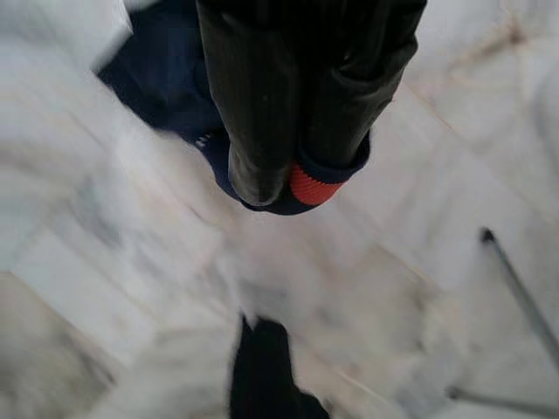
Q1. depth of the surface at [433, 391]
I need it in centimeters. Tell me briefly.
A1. 87.9 centimeters from the camera.

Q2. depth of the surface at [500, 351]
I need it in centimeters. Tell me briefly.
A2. 89.1 centimeters from the camera.

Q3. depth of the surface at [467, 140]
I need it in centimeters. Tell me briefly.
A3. 72.3 centimeters from the camera.

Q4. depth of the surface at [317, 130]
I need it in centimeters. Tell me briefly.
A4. 6.3 centimeters from the camera.

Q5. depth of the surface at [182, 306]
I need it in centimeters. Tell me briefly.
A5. 69.7 centimeters from the camera.

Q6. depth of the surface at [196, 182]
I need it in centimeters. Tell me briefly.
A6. 64.1 centimeters from the camera.

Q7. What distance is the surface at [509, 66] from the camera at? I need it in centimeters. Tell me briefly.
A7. The camera is 69.3 centimeters from the surface at [509, 66].

